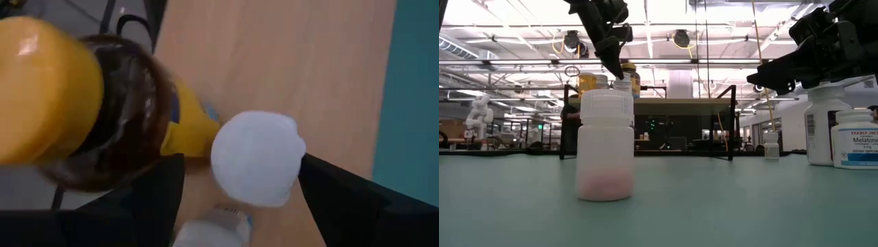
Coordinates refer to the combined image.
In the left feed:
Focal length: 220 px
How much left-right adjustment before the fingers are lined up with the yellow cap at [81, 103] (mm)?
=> left: 53
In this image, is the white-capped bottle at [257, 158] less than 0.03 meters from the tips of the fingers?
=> Yep
